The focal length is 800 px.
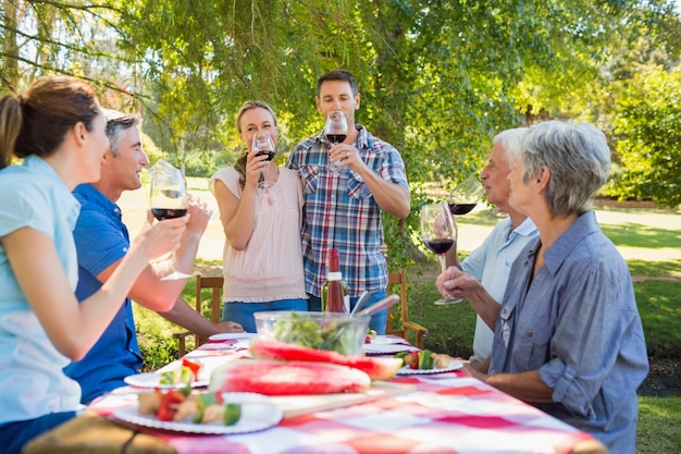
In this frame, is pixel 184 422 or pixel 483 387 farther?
pixel 483 387

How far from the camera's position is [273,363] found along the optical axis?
2.06 metres

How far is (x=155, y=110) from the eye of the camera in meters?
6.11

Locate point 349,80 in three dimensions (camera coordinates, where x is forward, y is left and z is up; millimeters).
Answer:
(4004, -46, 738)

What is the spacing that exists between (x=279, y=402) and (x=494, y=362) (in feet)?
3.76

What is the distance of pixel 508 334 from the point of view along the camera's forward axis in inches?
108

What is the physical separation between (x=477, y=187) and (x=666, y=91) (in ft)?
25.2

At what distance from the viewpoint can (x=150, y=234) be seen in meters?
2.10

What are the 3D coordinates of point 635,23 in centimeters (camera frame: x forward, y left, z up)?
(984, -365, 251)

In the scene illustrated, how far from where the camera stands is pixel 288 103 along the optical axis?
5273mm

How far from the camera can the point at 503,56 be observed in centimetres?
729

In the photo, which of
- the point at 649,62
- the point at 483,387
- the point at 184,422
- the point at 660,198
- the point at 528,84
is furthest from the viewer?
the point at 649,62

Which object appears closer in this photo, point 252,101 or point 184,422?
point 184,422

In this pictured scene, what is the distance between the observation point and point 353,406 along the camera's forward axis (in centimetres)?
188

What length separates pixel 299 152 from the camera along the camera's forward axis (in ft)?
13.7

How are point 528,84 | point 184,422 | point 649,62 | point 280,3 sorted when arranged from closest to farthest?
1. point 184,422
2. point 280,3
3. point 528,84
4. point 649,62

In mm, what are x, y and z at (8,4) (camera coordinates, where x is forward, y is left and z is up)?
(5555, 2317, 1547)

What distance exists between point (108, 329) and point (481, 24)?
17.1 ft

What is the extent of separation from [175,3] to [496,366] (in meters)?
2.98

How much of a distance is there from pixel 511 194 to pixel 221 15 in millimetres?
2661

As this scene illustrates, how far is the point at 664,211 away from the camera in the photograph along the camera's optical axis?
92.1ft

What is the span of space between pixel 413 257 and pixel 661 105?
12.1ft

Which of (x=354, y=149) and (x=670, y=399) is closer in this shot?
(x=354, y=149)
